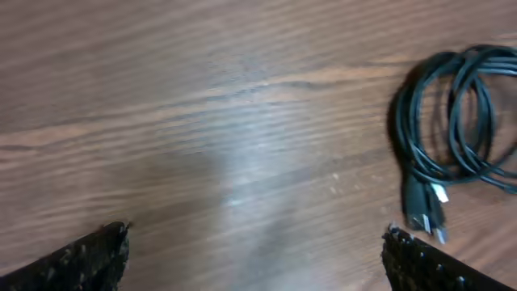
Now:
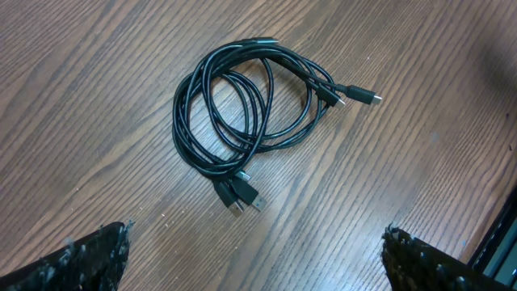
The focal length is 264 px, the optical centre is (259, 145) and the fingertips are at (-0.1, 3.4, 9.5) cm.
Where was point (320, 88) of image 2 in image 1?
out of view
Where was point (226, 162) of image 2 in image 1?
[435, 163]
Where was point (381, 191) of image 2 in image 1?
out of view
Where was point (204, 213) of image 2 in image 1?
[376, 204]
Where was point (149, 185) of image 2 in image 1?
[340, 133]
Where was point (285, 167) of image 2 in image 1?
[477, 212]
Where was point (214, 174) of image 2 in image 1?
[425, 169]
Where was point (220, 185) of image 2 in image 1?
[416, 184]
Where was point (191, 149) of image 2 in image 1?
[412, 126]
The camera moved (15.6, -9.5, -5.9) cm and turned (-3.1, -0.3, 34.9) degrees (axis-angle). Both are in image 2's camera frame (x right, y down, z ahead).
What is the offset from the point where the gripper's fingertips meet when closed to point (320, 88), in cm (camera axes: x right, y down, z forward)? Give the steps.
In image 1: out of view, so can't triangulate
Depth by eye ≈ 24.8 cm
Right of the camera = (x − centre x) × depth ÷ focal length = (320 − 259) × 24.8 ÷ 264 = 5.7 cm
Down from the camera = (y − centre y) × depth ÷ focal length = (88 − 145) × 24.8 ÷ 264 = -5.4 cm
From the fingertips = (right, down, depth) − fingertips = (5.7, -5.4, 24.8) − (-0.1, 3.4, 9.5) = (5.8, -8.8, 15.3) cm
Would the fingertips close on that exact spot? no
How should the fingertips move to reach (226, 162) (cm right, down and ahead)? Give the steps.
In image 1: (435, 163)
Lens distortion: small
Corrected for the turn = (435, 163) rotated by (3.1, 0.3, -34.9) degrees = (413, 44)
Shift in x = 413 − 226 = 187 px
Pixels from centre = 413 − 259 = 154 px
Depth = (focal length × move right − pixels from centre × move ahead) ÷ shift = (264 × 15.6 − 154 × (-5.9)) ÷ 187 = (4118.4 − (-908.6)) ÷ 187 = 5027 ÷ 187 = 26.9 cm
Right of the camera = (x − centre x) × depth ÷ focal length = (226 − 259) × 26.9 ÷ 264 = -3.4 cm
Down from the camera = (y − centre y) × depth ÷ focal length = (162 − 145) × 26.9 ÷ 264 = 1.7 cm
From the fingertips = (right, down, depth) − fingertips = (-3.4, 1.7, 26.9) − (-0.1, 3.4, 9.5) = (-3.3, -1.7, 17.4) cm
Would the fingertips close on that exact spot? no
